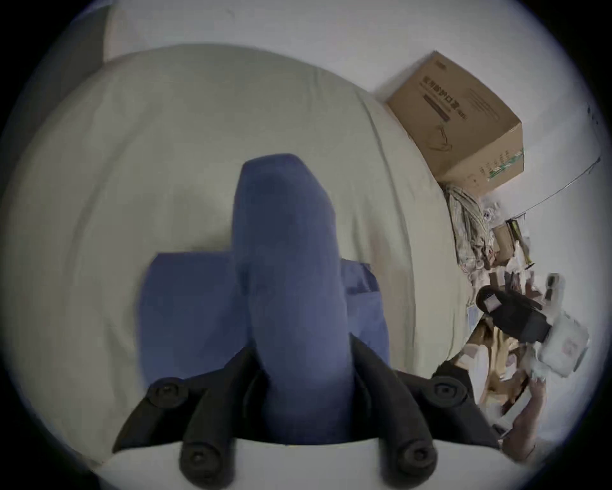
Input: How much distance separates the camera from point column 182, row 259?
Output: around 137 mm
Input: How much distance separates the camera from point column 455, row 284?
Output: around 384 mm
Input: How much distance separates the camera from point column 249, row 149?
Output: around 215 mm
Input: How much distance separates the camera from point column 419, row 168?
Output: around 513 mm
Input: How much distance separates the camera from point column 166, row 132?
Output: around 166 mm
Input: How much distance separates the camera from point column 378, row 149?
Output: around 399 mm
